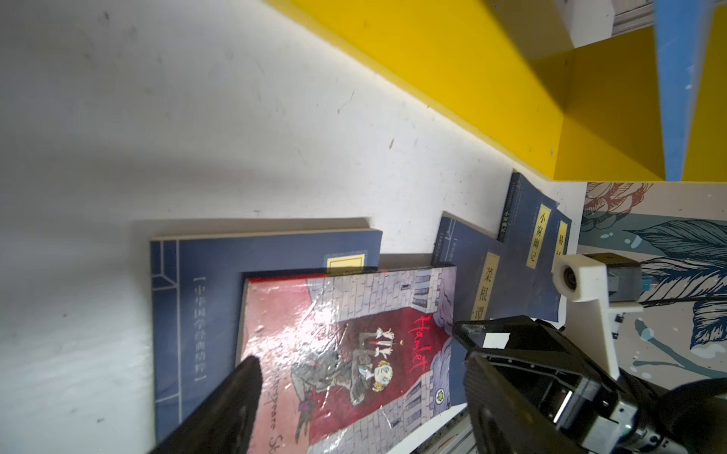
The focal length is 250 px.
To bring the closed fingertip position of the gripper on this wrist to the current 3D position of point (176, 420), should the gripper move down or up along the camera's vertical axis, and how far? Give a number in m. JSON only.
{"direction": "down", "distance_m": 0.037}

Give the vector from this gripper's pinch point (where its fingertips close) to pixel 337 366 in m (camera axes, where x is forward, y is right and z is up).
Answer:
(0.075, -0.015, -0.039)

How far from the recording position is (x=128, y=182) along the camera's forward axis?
0.108 meters

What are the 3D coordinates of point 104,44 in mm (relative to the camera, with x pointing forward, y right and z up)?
(99, -100, 64)

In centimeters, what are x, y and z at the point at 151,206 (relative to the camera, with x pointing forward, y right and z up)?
(11.3, -9.4, 0.6)

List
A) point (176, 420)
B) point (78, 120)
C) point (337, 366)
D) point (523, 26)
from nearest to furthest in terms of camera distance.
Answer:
1. point (78, 120)
2. point (176, 420)
3. point (337, 366)
4. point (523, 26)

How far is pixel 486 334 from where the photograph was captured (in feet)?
0.982

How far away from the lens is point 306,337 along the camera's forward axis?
0.153 m

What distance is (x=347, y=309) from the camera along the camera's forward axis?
0.171 metres

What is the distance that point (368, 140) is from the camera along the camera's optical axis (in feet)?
0.605

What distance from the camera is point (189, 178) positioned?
121 mm

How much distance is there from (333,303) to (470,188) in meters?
0.200

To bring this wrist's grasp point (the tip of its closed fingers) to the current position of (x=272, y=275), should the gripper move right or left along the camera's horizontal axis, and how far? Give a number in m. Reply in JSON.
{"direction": "left", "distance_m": 0.049}

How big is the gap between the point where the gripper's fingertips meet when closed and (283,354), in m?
0.070

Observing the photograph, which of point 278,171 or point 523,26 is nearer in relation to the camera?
point 278,171

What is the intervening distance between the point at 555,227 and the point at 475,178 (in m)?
0.273

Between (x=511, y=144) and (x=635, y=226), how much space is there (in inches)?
21.74

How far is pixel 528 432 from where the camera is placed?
0.061 metres

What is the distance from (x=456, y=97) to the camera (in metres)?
0.225

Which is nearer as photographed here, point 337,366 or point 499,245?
point 337,366

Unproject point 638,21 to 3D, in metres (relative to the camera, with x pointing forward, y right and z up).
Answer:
(0.593, 0.643, 0.435)

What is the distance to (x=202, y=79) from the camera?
0.119 metres

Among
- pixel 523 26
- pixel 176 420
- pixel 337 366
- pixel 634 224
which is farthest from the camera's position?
pixel 634 224

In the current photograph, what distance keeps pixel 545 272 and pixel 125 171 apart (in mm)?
539

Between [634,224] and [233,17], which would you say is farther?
[634,224]

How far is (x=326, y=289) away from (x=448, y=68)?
19.3 cm

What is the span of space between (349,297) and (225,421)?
0.104m
